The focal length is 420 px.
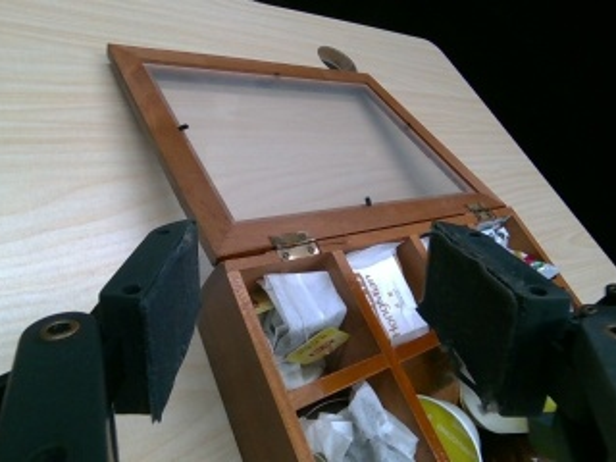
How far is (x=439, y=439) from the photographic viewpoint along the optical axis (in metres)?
0.194

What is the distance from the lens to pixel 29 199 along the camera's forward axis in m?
0.207

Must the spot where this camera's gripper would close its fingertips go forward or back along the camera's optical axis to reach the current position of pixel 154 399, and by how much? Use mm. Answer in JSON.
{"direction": "back", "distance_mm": 41}

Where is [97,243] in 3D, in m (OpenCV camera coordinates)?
(-0.111, 0.007, 0.213)

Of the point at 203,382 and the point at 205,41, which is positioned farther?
the point at 205,41

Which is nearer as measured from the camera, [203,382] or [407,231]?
[203,382]

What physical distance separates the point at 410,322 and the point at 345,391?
0.206 ft

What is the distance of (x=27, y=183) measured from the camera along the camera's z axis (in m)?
0.211

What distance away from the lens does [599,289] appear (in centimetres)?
45.7

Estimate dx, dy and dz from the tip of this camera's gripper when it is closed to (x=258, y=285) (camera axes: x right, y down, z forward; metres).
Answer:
(-0.026, 0.019, 0.089)

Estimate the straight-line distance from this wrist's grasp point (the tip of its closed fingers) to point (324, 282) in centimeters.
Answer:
10.4

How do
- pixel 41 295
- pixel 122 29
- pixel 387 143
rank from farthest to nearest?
pixel 387 143, pixel 122 29, pixel 41 295

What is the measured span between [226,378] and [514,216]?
261 millimetres

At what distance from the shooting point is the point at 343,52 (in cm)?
47.5

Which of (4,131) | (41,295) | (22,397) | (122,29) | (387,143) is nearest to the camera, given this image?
(22,397)

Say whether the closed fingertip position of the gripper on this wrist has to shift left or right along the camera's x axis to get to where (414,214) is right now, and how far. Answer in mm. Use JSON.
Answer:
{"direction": "right", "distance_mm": 67}

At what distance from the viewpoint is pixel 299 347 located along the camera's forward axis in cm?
19.5

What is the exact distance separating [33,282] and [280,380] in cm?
12.5

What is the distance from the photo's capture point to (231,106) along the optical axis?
32.5cm

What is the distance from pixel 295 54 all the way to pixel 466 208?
231 millimetres

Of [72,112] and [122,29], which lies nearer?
[72,112]

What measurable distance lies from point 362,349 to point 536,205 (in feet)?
1.260

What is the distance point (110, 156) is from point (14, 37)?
109 mm

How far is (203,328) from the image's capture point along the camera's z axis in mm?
210

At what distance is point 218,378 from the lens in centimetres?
20.2

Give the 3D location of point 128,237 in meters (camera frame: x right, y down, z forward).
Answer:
(-0.099, 0.004, 0.223)

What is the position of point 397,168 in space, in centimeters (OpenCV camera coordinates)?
(8.2, -5.8, 39.4)
